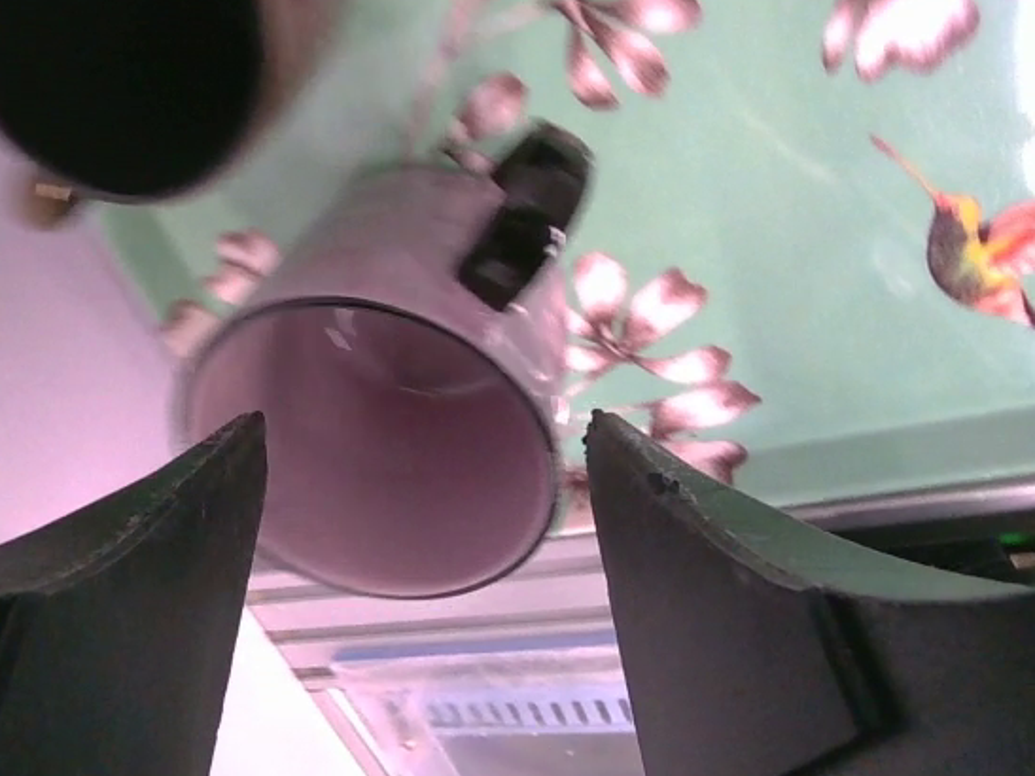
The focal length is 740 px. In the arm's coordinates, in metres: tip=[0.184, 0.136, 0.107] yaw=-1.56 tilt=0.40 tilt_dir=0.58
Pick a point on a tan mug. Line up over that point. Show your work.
Tan mug: at (133, 23)
Where the gripper would land: (496, 246)
Gap right in the image ≈ -0.061 m
Gap up in the image ≈ 0.073 m
Image right, in the arm's axes = (cos(yaw), sin(yaw)) = (cos(-1.56), sin(-1.56)) = (0.011, -1.000)
Image up, in the arm's axes = (-sin(yaw), cos(yaw)) = (1.000, 0.011)
Move = gap right * image right + gap up * image up = -0.061 * (0.011, -1.000) + 0.073 * (1.000, 0.011) = (0.072, 0.062) m
Goal = tip + move = (0.184, 0.136) + (0.072, 0.062) = (0.256, 0.198) m
Length of the move = sqrt(0.072^2 + 0.062^2) = 0.095 m
Lined up already (within 0.02 m)? 0.095 >= 0.02, so no
